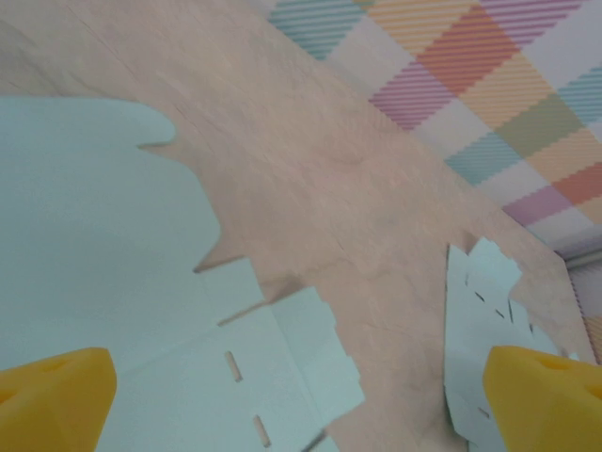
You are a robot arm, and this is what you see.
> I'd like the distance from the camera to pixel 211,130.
31.8 centimetres
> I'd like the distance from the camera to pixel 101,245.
22.5 centimetres
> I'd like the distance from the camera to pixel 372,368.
31.9 centimetres
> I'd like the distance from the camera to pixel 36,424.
6.8 centimetres
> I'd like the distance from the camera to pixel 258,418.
24.1 centimetres
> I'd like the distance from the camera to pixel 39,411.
6.9 centimetres
